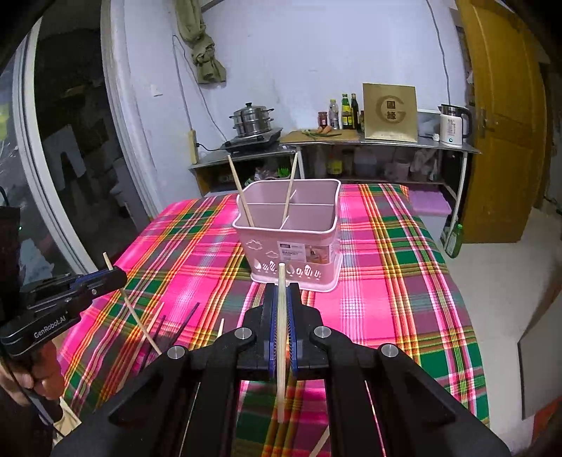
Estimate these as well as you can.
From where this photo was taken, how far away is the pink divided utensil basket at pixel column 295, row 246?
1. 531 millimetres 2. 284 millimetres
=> 2.
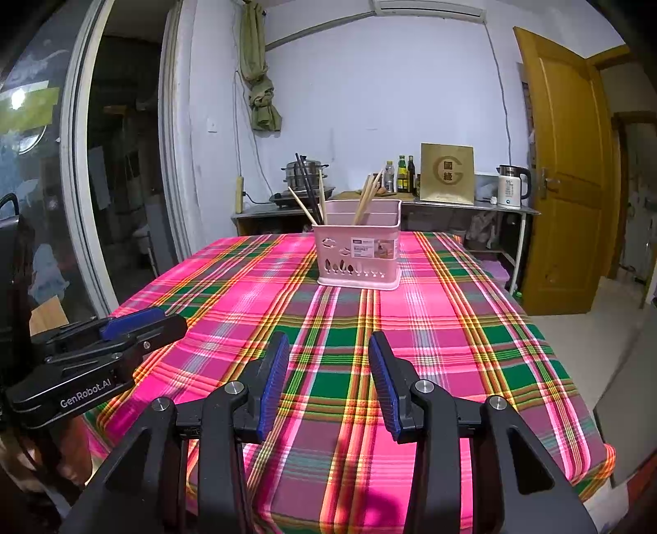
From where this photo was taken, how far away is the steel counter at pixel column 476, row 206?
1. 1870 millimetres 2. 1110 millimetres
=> 2.
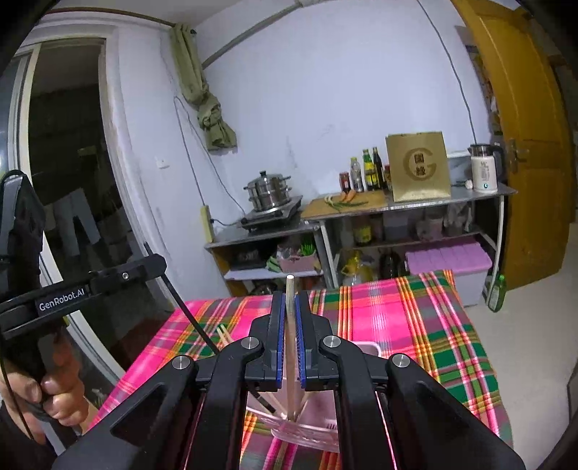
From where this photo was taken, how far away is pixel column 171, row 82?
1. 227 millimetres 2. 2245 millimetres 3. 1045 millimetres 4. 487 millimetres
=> 3.
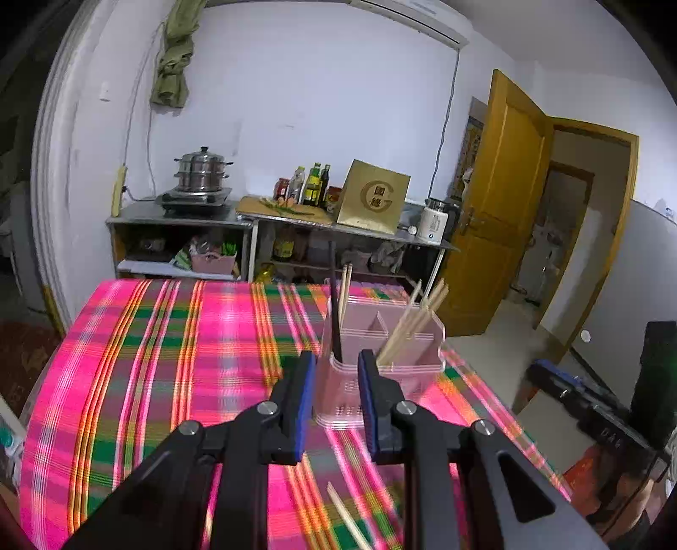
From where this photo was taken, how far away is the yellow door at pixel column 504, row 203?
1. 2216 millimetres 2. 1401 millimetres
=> 2.
